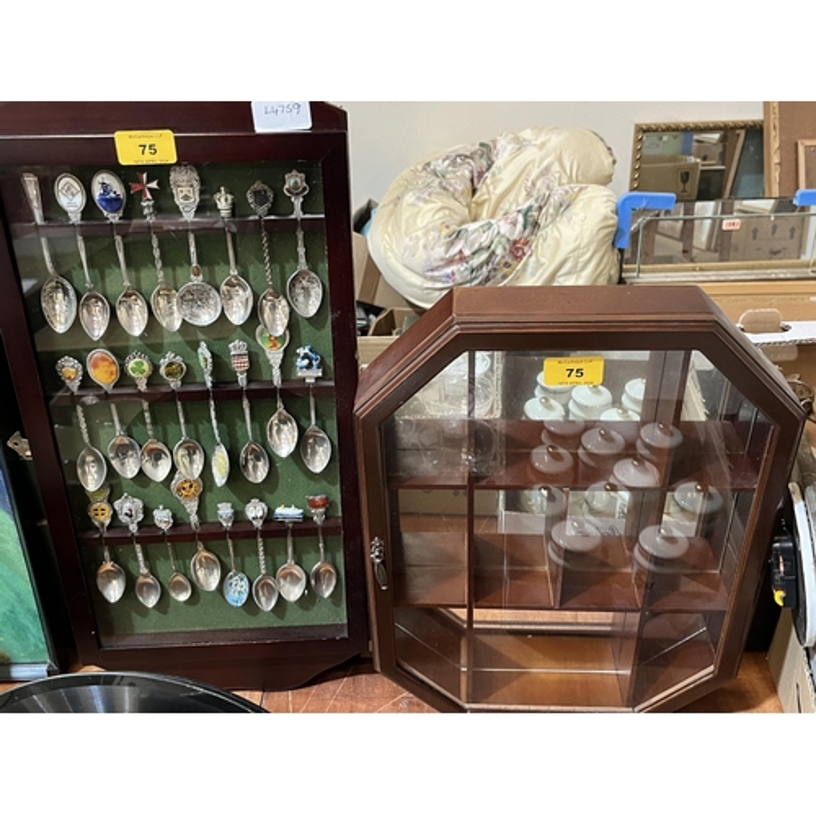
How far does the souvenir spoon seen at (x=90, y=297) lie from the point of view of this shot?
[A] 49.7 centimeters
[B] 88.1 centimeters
[B] 88.1 centimeters

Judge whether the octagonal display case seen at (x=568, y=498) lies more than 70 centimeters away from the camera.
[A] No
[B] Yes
[B] Yes

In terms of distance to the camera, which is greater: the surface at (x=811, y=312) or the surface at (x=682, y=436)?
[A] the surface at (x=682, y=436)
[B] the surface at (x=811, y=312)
[B] the surface at (x=811, y=312)

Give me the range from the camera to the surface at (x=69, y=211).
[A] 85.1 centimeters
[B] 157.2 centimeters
[A] 85.1 centimeters

